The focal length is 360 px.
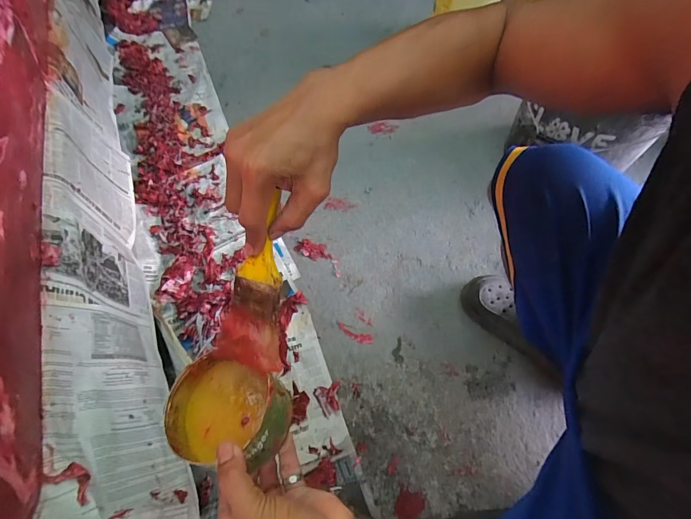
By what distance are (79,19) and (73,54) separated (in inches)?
9.45

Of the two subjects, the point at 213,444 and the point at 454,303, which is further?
the point at 454,303

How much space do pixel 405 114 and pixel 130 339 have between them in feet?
1.547

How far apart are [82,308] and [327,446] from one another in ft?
1.440

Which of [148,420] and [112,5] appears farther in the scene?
[112,5]

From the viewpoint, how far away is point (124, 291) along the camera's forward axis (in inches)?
22.51

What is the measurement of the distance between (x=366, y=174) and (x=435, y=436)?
0.580 m

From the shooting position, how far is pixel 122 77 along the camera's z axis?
44.90 inches

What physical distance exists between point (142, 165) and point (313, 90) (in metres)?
0.862

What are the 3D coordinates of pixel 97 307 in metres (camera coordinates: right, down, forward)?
(-0.333, 0.064, 0.468)

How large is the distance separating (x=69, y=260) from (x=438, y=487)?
2.140 ft

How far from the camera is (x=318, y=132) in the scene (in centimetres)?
28.3

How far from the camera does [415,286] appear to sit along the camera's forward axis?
0.768 m

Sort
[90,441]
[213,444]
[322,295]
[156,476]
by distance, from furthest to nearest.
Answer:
[322,295] > [156,476] > [90,441] > [213,444]

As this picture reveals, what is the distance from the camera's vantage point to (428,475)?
23.96 inches

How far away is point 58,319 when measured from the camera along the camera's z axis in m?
0.411

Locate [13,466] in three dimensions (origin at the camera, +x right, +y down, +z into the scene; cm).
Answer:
(-26.1, 16.3, 27.6)

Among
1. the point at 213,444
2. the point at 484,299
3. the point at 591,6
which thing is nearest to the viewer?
the point at 591,6

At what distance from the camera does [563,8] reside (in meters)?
0.276

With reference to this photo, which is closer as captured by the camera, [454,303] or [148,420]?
[148,420]

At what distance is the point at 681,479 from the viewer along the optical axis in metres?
0.204

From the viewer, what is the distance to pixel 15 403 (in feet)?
0.986

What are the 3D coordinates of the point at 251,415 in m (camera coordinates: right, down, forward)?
(-0.091, 0.149, 0.344)
